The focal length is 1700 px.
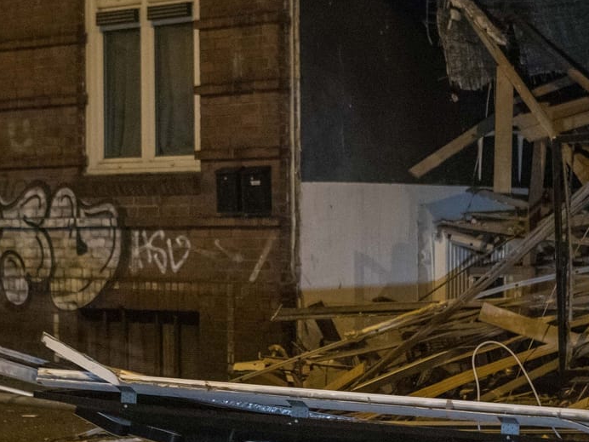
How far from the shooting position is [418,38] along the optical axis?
13666mm

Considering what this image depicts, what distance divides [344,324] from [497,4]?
275 cm

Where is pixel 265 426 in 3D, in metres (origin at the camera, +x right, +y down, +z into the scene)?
(-0.14, 0.94, 7.85)

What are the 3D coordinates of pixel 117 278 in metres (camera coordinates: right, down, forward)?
(-1.43, 0.46, 13.67)

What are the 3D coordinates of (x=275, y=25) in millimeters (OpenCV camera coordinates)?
(-142, -1442, 12591)

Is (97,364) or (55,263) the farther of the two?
(55,263)

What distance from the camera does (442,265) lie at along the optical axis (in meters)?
13.7

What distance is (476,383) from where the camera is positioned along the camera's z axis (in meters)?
10.4

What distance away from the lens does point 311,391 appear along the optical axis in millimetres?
8199

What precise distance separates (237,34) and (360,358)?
9.17 ft

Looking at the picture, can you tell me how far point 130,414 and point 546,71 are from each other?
5.97 meters

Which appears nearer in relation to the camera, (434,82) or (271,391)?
(271,391)

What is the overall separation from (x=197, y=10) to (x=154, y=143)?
3.89 feet

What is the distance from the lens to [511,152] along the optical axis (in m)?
13.5

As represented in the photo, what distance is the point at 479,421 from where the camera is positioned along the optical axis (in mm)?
7833

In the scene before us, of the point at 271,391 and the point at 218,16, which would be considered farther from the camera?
the point at 218,16

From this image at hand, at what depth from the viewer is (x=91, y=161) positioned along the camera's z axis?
549 inches

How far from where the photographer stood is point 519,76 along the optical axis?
43.1 ft

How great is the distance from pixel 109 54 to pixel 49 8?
0.66m

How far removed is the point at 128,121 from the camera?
45.5 feet

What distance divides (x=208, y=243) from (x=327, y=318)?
1261mm
